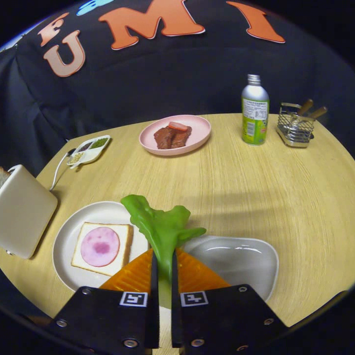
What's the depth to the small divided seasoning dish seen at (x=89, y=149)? 52.0 cm
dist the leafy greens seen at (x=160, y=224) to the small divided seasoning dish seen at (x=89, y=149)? 50.6 cm
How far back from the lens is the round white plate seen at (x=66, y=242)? 24.0 cm
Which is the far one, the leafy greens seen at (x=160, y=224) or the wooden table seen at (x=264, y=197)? the wooden table
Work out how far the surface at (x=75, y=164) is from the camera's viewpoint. 45.7 cm
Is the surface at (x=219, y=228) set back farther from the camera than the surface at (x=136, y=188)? no
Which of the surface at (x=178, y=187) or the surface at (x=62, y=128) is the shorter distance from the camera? the surface at (x=178, y=187)
